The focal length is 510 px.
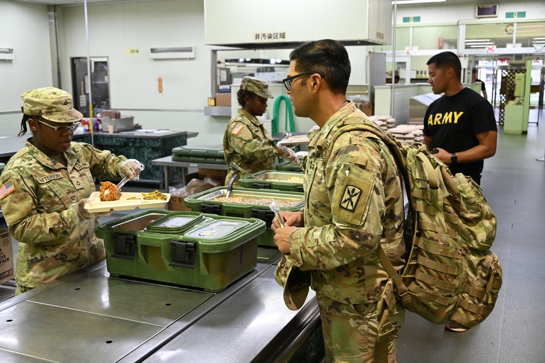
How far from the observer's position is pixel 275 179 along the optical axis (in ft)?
12.1

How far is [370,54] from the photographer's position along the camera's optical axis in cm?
619

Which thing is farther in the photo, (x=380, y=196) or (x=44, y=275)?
(x=44, y=275)

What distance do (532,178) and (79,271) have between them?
804cm

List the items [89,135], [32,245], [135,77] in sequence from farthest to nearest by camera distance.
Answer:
[135,77]
[89,135]
[32,245]

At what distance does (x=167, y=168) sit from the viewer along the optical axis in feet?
21.2

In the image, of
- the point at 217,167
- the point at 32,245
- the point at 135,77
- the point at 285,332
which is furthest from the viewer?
the point at 135,77

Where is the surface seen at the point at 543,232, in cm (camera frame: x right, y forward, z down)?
(300, 563, 56)

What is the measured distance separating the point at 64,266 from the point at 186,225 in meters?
0.63

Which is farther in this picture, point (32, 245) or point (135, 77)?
point (135, 77)

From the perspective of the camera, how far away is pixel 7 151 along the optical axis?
6039mm

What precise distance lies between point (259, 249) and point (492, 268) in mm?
1198

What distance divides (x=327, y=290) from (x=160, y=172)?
6.40 metres

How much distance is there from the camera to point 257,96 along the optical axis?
4113mm

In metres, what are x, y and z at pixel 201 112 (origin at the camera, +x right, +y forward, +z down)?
(-1.41, 10.16, -1.38)

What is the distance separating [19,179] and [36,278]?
46 centimetres

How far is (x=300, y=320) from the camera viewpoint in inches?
74.4

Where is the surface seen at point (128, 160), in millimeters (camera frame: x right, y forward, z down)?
(-753, 2666, -109)

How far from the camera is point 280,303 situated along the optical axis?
6.32 ft

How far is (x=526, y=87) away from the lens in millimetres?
13883

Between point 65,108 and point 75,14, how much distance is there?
32.2 feet

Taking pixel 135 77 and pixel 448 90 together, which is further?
pixel 135 77

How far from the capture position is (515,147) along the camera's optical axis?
11.5 meters
